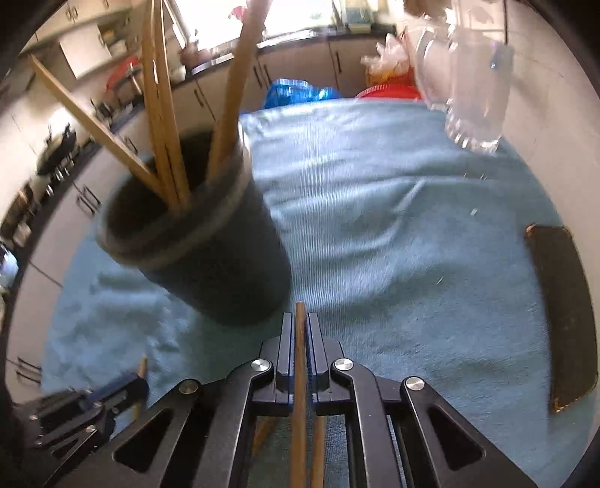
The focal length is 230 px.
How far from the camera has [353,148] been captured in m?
0.22

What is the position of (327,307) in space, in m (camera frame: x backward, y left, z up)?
(-0.141, -0.020, -0.030)

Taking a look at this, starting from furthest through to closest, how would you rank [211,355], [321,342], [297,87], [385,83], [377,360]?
[385,83], [297,87], [211,355], [377,360], [321,342]

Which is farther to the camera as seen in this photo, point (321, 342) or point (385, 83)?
point (385, 83)

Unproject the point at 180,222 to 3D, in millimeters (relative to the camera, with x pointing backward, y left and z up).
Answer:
(-67, 37, 12)

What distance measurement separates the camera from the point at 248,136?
0.950 feet

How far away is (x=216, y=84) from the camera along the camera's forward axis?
3.082 ft

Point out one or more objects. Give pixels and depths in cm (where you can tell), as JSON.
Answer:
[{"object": "clear glass", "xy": [476, 86]}, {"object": "holder", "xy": [210, 255], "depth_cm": 8.5}]

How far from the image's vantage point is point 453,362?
103mm

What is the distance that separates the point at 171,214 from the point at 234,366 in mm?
107

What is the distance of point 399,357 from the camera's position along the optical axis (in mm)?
115

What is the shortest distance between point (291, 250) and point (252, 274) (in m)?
0.06

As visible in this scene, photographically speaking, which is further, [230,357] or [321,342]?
[230,357]

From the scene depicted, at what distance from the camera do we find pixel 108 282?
0.21m

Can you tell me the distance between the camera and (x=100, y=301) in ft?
0.64

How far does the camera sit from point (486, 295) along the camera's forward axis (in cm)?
11.5

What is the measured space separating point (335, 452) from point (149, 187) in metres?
0.18

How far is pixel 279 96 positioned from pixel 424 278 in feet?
2.33
